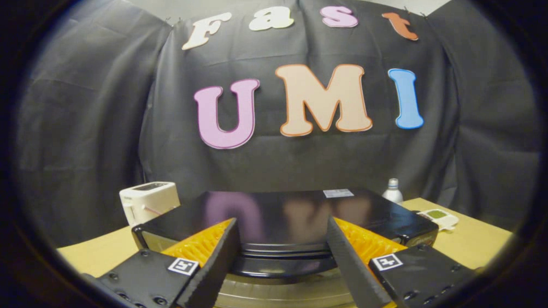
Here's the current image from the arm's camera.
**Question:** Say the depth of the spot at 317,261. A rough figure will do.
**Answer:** 12 centimeters

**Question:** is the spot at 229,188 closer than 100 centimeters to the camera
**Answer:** Yep

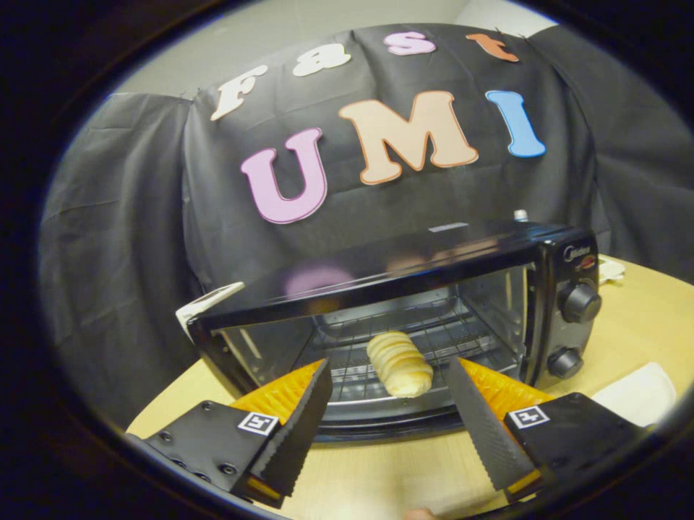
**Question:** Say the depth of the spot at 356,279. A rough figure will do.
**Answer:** 15 centimeters

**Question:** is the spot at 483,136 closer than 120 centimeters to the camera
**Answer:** Yep

